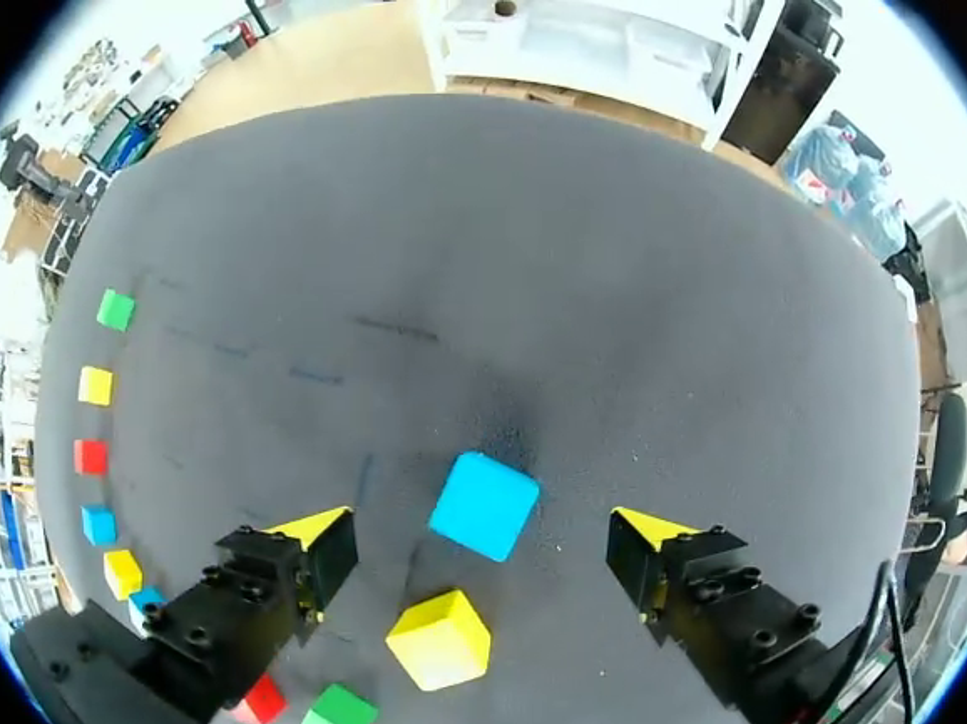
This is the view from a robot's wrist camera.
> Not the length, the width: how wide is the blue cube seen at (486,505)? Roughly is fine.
That'd be about 30 mm.
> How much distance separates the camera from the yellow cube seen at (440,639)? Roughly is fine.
It's 106 mm away.
